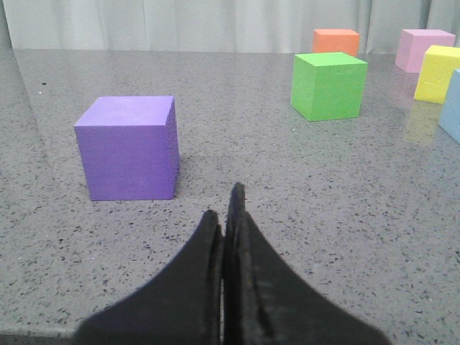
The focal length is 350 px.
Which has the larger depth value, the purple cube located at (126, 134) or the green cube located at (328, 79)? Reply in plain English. The green cube is further.
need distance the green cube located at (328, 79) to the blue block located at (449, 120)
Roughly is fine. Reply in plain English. The distance is about 13 cm.
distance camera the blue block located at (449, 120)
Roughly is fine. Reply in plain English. 36 cm from the camera.
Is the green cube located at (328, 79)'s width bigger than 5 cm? Yes
